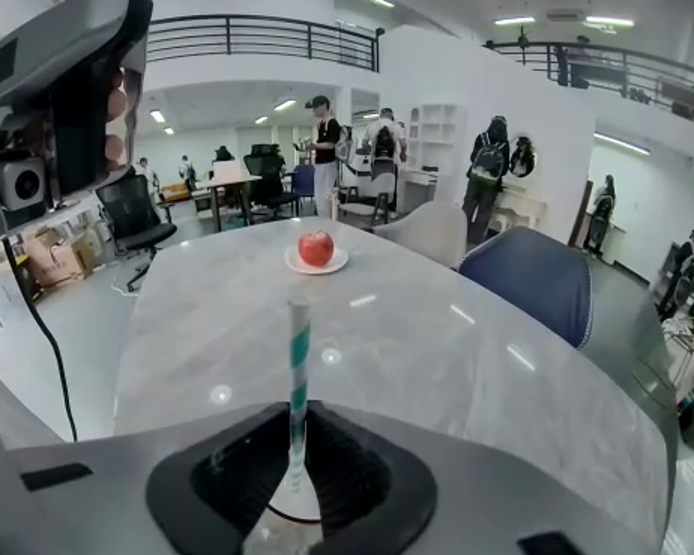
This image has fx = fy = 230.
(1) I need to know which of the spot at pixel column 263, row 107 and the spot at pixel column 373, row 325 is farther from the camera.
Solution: the spot at pixel column 263, row 107
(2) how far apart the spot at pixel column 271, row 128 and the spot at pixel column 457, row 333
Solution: 6.42 m
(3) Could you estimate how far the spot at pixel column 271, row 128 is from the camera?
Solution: 5.03 m
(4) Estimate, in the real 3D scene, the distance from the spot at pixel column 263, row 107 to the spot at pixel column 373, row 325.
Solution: 6.32 m
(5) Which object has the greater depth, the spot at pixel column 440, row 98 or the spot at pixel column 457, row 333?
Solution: the spot at pixel column 440, row 98
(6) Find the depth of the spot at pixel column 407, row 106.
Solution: 3.75 m
